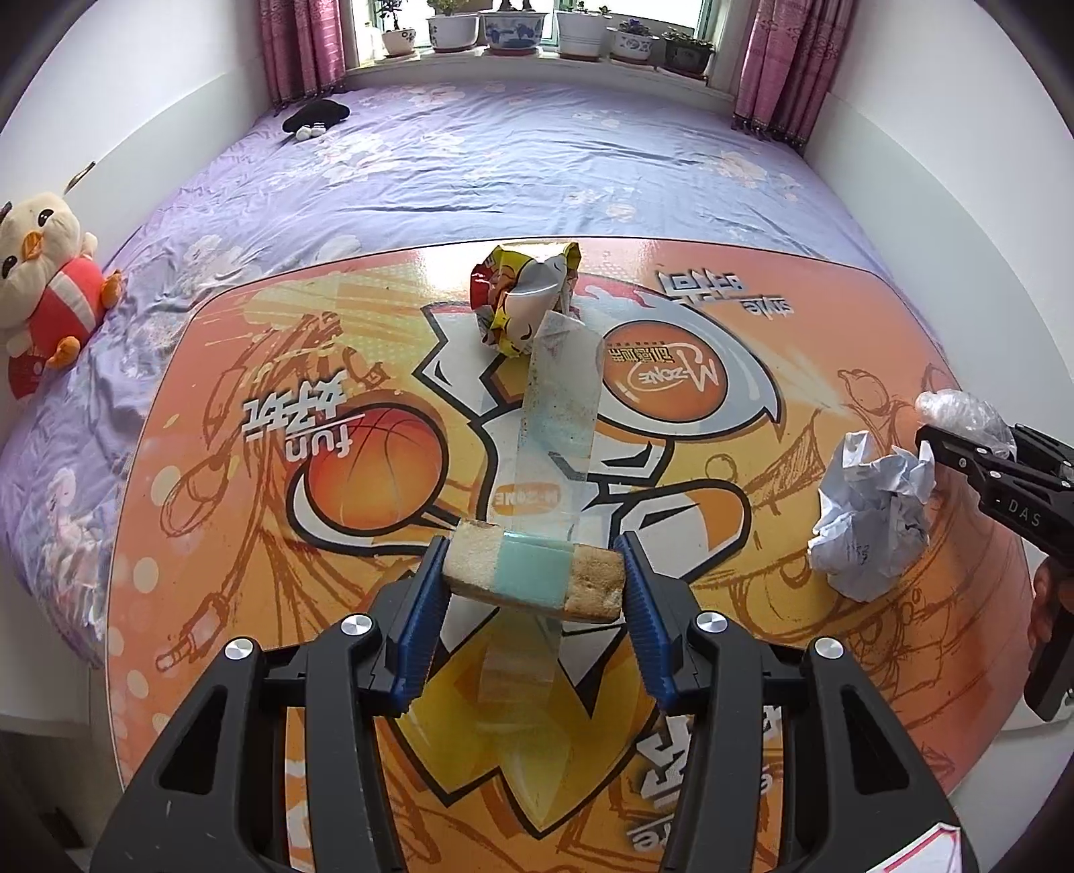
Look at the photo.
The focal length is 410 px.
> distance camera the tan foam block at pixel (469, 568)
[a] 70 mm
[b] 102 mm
b
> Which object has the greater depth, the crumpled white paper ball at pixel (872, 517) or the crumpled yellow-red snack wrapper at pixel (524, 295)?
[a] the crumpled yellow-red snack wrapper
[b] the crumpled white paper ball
a
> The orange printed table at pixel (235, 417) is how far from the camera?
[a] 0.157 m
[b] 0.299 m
a
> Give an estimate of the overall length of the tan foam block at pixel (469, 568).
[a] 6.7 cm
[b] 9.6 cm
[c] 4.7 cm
c
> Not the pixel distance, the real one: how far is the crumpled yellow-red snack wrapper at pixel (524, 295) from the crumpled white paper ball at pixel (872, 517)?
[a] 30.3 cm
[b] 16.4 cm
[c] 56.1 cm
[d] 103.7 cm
b
